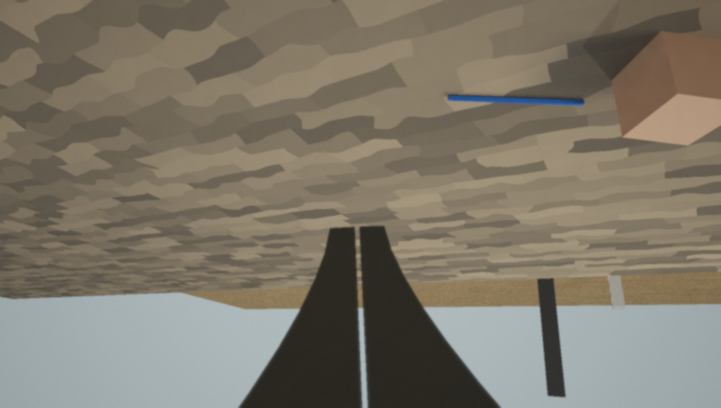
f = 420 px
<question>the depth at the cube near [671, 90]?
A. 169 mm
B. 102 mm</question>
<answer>A.</answer>
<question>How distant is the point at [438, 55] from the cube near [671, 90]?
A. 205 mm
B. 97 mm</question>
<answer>B.</answer>
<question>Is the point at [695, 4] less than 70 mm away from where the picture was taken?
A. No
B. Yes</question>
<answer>A.</answer>
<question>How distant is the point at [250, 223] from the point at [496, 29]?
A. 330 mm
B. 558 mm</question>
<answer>A.</answer>
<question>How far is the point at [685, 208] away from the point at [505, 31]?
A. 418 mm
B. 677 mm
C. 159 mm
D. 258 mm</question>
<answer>D.</answer>
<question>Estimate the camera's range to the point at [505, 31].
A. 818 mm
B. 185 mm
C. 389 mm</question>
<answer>B.</answer>
